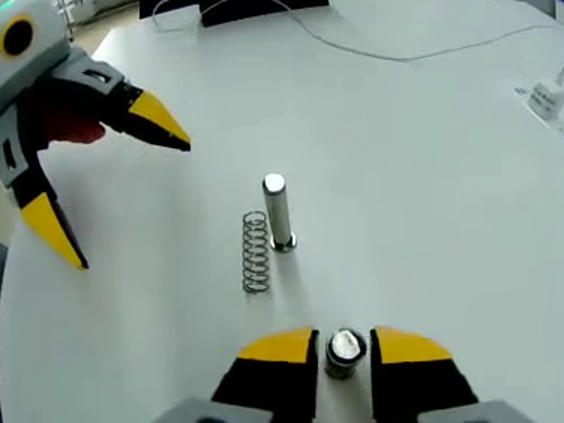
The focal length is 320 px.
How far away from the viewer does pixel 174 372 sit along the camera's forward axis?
156 mm

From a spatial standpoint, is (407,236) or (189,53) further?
(189,53)

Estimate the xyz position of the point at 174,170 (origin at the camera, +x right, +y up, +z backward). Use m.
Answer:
(-0.089, 0.032, -0.249)

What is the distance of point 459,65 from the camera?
32.7 cm

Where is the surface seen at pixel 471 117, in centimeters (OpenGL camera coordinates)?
(18.5, 9.1, -26.1)

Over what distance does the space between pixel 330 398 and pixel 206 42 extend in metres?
0.449

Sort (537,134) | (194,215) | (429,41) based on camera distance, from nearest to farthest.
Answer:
(194,215) → (537,134) → (429,41)

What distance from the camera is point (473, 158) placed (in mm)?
229

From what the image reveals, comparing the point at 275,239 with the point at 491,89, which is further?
the point at 491,89

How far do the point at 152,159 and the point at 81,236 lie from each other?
0.299ft

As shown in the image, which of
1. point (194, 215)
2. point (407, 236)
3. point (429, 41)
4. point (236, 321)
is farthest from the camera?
point (429, 41)

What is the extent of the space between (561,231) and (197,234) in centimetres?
27.5

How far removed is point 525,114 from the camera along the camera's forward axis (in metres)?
0.261

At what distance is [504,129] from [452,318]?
21.0 centimetres

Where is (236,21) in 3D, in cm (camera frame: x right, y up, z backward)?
(-8.9, 30.5, -44.9)

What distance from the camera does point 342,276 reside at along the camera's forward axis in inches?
7.21

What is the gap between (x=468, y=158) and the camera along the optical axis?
0.754ft

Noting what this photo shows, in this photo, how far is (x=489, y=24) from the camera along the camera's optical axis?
16.98 inches

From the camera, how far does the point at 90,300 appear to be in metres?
0.185

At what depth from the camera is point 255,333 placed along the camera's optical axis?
0.168 meters

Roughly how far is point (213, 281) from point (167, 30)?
1.560 feet

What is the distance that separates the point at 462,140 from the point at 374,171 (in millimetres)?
97

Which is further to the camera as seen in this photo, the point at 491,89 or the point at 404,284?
the point at 491,89
